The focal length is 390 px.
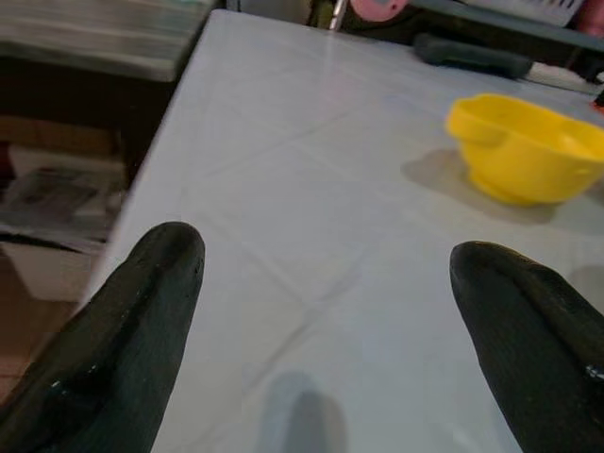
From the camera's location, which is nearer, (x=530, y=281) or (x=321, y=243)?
(x=530, y=281)

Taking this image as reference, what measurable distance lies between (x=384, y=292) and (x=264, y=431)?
0.090 m

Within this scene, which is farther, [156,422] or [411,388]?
[411,388]

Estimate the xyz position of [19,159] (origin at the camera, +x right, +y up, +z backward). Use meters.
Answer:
(-0.651, 0.151, -0.874)

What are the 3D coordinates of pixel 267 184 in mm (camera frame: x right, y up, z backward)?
(-24, 27, -247)

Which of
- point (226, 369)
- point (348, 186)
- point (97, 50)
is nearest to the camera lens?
point (226, 369)

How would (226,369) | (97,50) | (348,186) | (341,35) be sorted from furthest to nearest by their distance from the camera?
(341,35) > (97,50) > (348,186) > (226,369)

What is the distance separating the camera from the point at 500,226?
0.261 m

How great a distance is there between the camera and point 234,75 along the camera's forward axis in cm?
39.5

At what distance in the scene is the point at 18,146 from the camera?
0.858 m

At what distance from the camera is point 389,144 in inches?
13.09

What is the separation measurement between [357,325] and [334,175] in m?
0.129

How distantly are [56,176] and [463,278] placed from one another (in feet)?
3.317

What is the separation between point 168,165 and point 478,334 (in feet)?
0.683

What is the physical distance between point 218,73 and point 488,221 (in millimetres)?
292

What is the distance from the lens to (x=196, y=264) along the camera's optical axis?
0.093m

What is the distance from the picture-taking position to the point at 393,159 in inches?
12.22

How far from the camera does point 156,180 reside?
228mm

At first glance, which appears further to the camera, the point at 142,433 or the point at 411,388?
the point at 411,388

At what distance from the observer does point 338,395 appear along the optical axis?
14.6 centimetres

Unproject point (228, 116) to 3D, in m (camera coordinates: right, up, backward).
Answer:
(-0.062, 0.090, -0.314)

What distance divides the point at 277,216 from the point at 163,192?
0.067 m

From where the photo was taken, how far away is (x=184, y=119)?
294 millimetres
